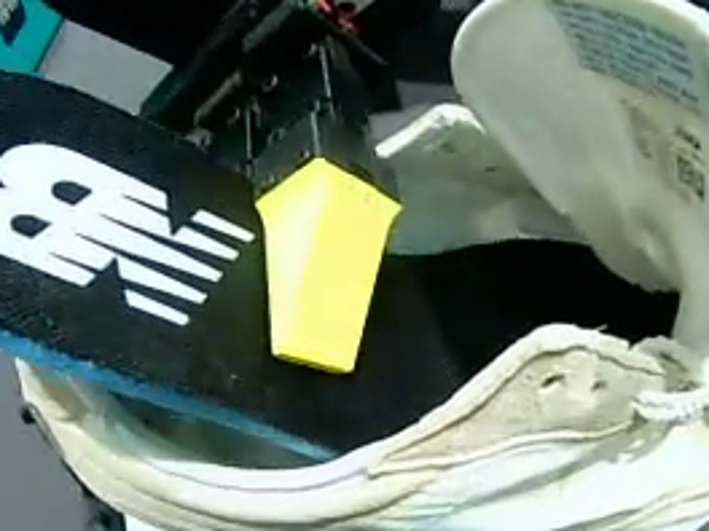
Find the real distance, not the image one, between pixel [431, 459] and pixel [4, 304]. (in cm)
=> 8.1 cm
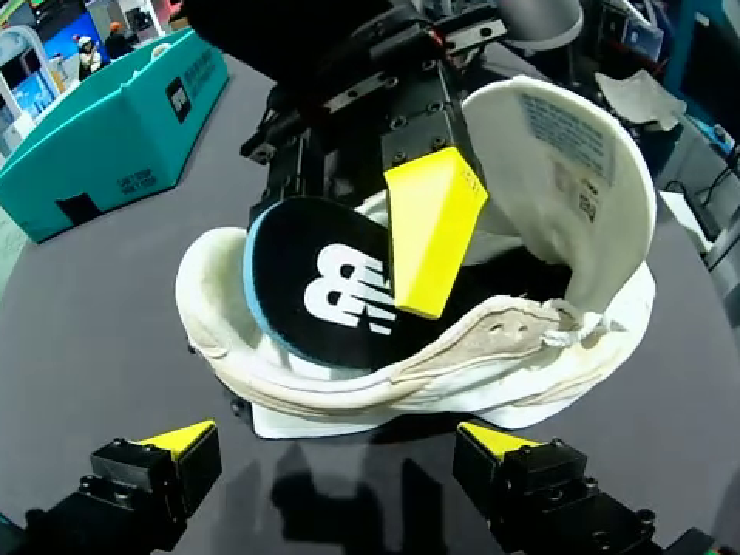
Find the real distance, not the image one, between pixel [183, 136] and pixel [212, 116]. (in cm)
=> 11.0 cm
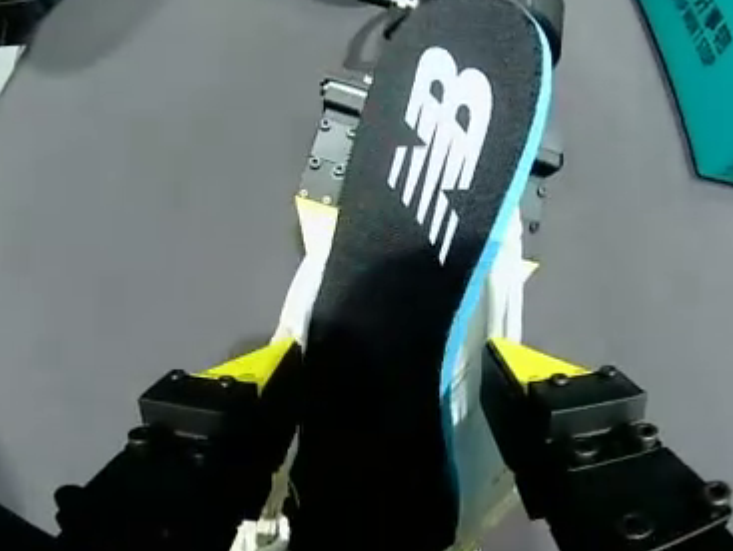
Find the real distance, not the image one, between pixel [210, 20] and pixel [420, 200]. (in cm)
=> 27.4 cm
